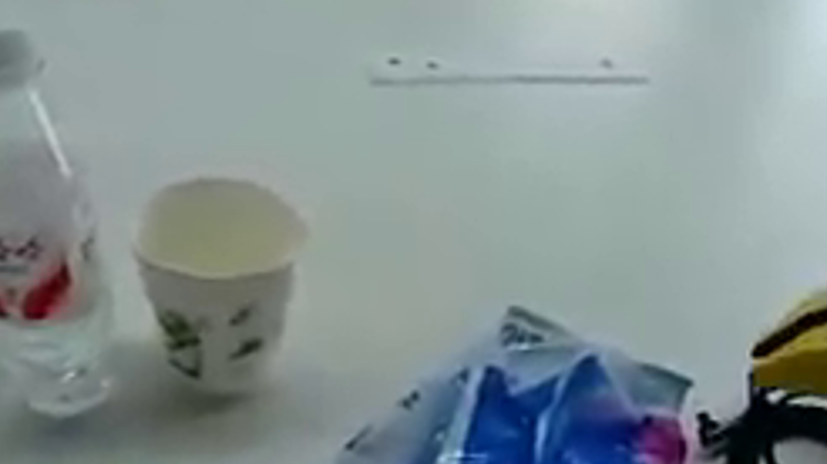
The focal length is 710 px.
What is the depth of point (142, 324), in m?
0.33
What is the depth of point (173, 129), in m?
0.48
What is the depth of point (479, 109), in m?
0.58
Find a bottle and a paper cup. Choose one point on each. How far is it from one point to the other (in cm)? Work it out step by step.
Bottle: pixel (11, 189), depth ≈ 21.1 cm
Paper cup: pixel (220, 240), depth ≈ 30.2 cm
Gap in the image plane ≈ 5.4 cm
Depth gap = 30.2 - 21.1 = 9.1 cm
Straight-line distance = √(gap in the image plane² + depth gap²) = √(5.4² + 9.1²) = 10.6 cm
